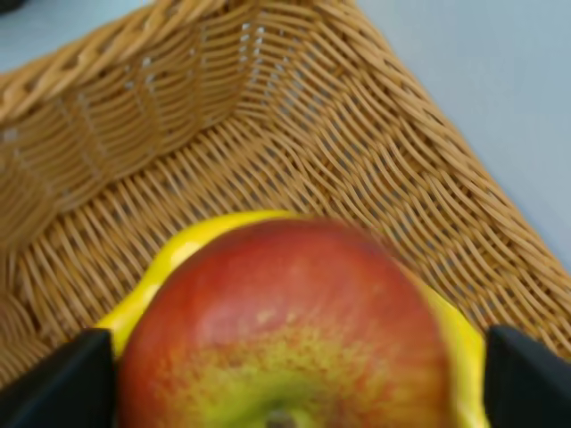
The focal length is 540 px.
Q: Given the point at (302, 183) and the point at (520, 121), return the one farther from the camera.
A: The point at (302, 183).
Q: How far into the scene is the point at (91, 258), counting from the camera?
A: 0.206 meters.
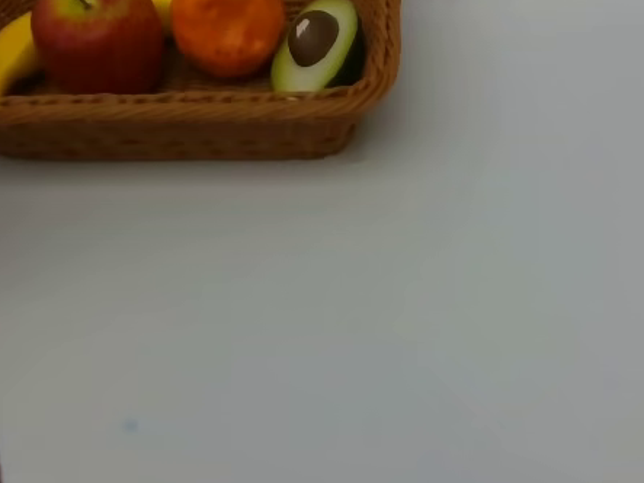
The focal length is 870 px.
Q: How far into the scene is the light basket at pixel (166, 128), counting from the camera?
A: 0.516 meters.
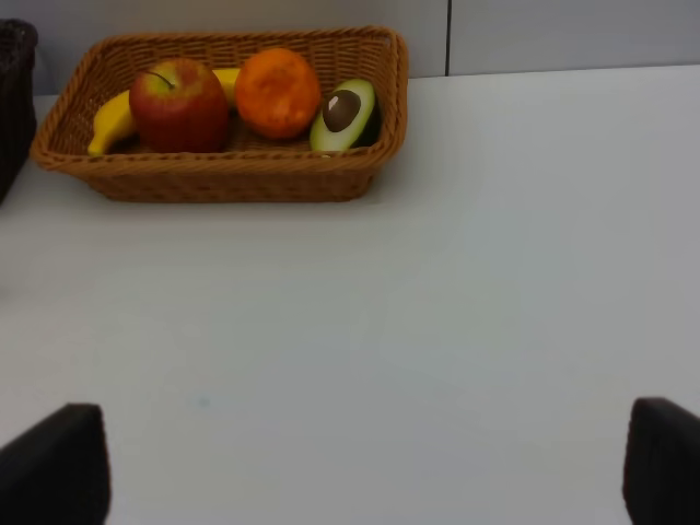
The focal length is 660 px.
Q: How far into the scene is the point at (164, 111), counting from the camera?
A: 0.527 meters.
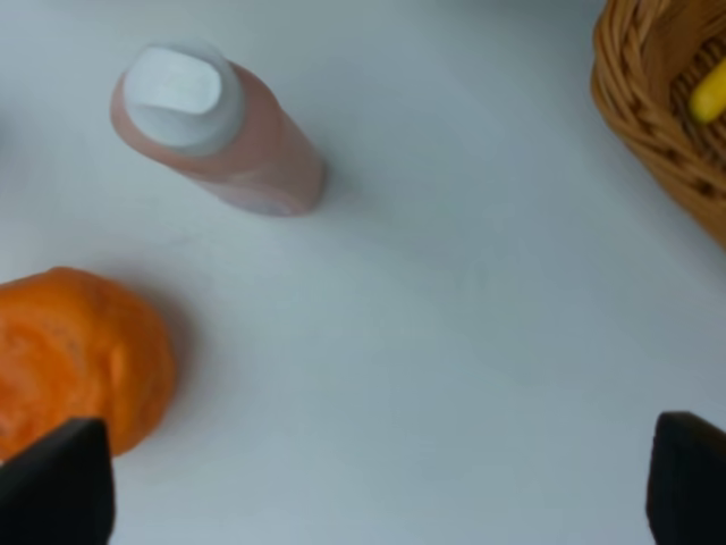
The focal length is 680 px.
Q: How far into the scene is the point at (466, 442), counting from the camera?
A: 0.266 meters.
